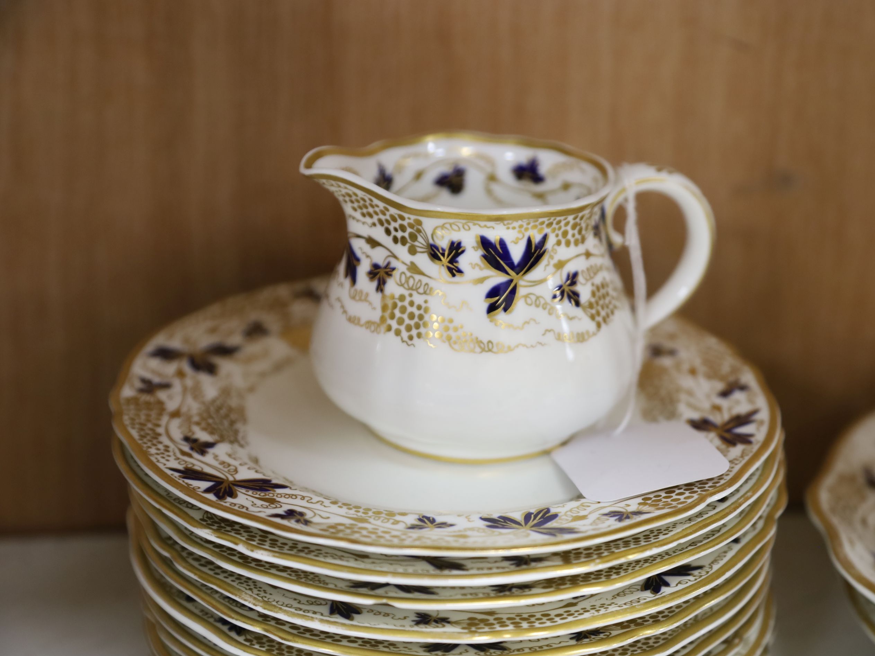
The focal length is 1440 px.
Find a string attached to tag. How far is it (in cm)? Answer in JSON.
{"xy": [636, 291], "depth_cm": 47.5}
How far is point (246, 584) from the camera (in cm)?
39.4
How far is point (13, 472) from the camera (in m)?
0.567
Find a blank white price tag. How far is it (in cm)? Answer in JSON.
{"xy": [637, 460], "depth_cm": 43.8}
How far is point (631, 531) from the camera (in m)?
0.392
